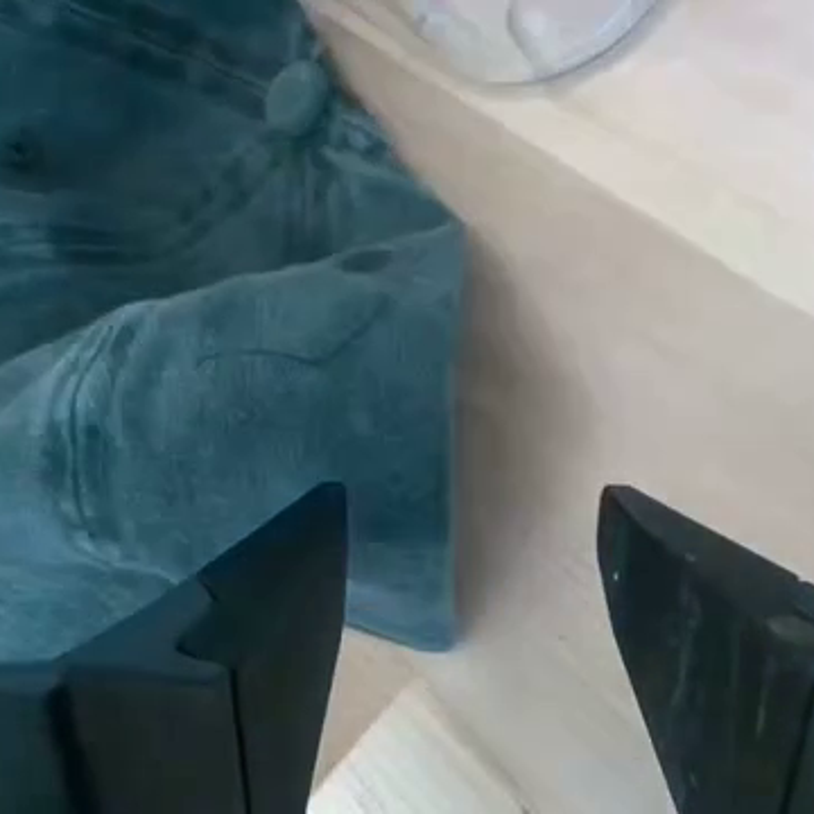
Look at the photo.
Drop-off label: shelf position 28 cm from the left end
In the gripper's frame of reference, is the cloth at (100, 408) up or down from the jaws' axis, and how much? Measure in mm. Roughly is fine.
12 millimetres up
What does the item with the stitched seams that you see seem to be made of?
It seems to be made of denim or a similar woven fabric.
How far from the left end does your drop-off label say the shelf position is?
28 cm
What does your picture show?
It shows a blue garment lying on a light surface, seen past two black gripper fingers.
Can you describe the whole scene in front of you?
A blue, denim-like garment with seams and a round button lies on the left side of a pale surface, between and beyond my two dark gripper fingers. Part of a clear, rounded object shows at the top edge. A pale, flat piece with a straight edge, perhaps paper or wood, is at the bottom between the fingers.
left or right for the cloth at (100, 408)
left
